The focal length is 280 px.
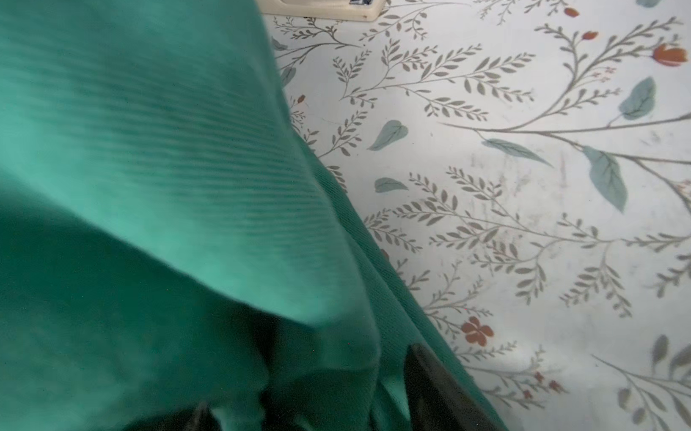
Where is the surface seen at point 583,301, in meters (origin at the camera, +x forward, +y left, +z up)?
(0.169, -0.125, -0.042)

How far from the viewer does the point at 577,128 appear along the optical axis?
0.19m

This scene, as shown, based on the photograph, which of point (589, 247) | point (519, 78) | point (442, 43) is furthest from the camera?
point (442, 43)

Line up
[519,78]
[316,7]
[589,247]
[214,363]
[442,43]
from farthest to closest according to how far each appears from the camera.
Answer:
1. [316,7]
2. [442,43]
3. [519,78]
4. [589,247]
5. [214,363]

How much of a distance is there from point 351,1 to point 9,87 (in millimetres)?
277

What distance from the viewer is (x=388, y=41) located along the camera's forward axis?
9.69 inches

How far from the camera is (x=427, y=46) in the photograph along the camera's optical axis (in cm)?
23.6

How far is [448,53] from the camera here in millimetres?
230

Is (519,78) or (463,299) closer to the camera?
(463,299)

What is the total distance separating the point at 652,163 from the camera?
18.0cm

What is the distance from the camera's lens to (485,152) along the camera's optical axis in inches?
7.95

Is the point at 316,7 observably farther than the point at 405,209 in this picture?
Yes

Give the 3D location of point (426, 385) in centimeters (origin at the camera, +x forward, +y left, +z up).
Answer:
(8.6, -2.2, -4.5)

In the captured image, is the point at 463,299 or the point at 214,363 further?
the point at 463,299

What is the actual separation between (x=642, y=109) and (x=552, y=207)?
0.08 meters

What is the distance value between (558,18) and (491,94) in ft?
0.24

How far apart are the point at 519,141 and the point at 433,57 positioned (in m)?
0.09

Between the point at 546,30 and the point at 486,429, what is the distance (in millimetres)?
254

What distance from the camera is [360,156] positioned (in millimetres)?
221

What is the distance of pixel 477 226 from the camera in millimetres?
190

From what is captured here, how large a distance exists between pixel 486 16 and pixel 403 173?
0.464ft

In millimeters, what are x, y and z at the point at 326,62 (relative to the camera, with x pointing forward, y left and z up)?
(255, 18, 132)

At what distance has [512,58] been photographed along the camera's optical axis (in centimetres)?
21.7
